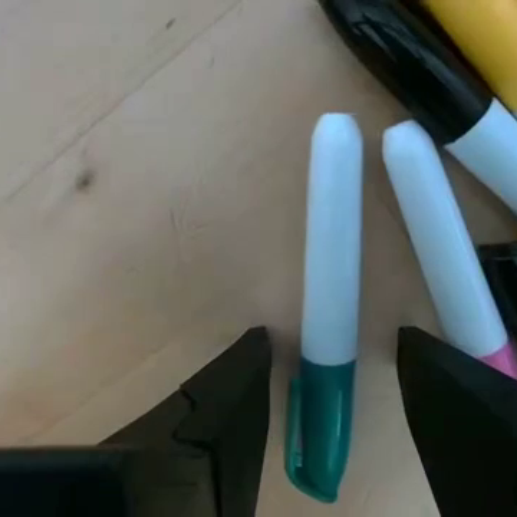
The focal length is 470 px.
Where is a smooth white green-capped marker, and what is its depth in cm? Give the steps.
Pixel: (325, 287)
Opposite edges: (303, 305), (358, 309)
Apparent size = sqrt((358 - 303)^2 + (309 - 305)^2) = 55 px
Physical size ≈ 1.1 cm
Depth = focal length * physical size / apparent size = 470 * 1.1 / 55 = 9.4 cm
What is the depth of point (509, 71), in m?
0.078
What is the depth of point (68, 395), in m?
0.102
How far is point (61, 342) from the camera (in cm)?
9.8
